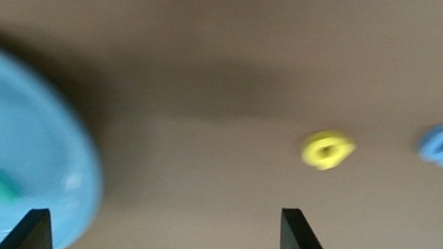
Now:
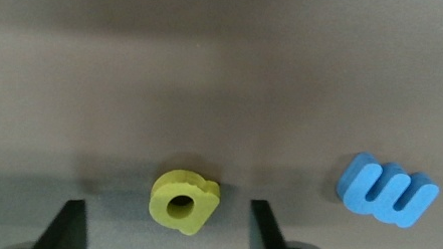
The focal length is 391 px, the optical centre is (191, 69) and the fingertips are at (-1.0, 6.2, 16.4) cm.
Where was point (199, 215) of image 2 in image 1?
[336, 157]
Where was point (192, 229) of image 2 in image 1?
[327, 166]
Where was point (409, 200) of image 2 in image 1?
out of view
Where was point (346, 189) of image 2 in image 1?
[423, 145]
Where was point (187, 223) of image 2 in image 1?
[325, 162]
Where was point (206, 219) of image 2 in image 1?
[342, 159]
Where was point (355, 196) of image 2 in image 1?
[427, 150]
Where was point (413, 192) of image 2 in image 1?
out of view
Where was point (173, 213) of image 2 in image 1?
[318, 155]
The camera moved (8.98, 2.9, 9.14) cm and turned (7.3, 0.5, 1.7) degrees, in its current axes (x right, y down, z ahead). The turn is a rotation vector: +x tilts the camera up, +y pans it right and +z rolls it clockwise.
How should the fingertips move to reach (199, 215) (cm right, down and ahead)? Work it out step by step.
In image 1: (336, 157)
Lens distortion: small
Corrected for the turn = (336, 157) rotated by (-7.3, -0.5, -1.7) degrees = (341, 206)
Shift in x = 341 - 199 = 142 px
Pixels from centre = 341 - 191 = 150 px
Depth = (focal length * move right - pixels from centre * move ahead) / shift = (391 * 8.98 - 150 * 9.14) / 142 = (3511.18 - 1371) / 142 = 2140.18 / 142 = 15.1 cm
Right of the camera = (x - centre x) * depth / focal length = (199 - 191) * 15.1 / 391 = 0.3 cm
Down from the camera = (y - centre y) * depth / focal length = (215 - 69) * 15.1 / 391 = 5.6 cm
From the fingertips = (right, down, depth) - fingertips = (0.3, 5.6, 15.1) - (-1.0, 6.2, 16.4) = (1.3, -0.6, -1.3) cm
Would the fingertips close on that exact spot? yes
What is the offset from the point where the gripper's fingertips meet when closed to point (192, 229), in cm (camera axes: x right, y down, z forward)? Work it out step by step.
In image 1: (327, 166)
Lens distortion: small
Corrected for the turn = (327, 166) rotated by (-7.3, -0.5, -1.7) degrees = (332, 216)
Shift in x = 332 - 192 = 140 px
Pixels from centre = 332 - 191 = 141 px
Depth = (focal length * move right - pixels from centre * move ahead) / shift = (391 * 8.98 - 141 * 9.14) / 140 = (3511.18 - 1288.74) / 140 = 2222.44 / 140 = 15.9 cm
Right of the camera = (x - centre x) * depth / focal length = (192 - 191) * 15.9 / 391 = 0.0 cm
Down from the camera = (y - centre y) * depth / focal length = (229 - 69) * 15.9 / 391 = 6.5 cm
From the fingertips = (right, down, depth) - fingertips = (0.0, 6.5, 15.9) - (-1.0, 6.2, 16.4) = (1.0, 0.3, -0.5) cm
Would the fingertips close on that exact spot? yes
